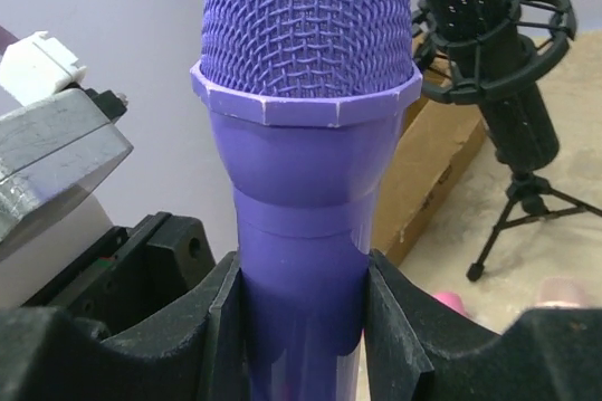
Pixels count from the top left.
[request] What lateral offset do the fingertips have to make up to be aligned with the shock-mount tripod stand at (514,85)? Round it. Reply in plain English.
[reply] Roughly 4 inches right for the shock-mount tripod stand at (514,85).
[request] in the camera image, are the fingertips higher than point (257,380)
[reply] Yes.
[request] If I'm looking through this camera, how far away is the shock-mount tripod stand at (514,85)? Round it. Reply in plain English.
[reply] Its depth is about 10 inches.
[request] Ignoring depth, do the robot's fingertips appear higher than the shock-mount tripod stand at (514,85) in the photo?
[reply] No.
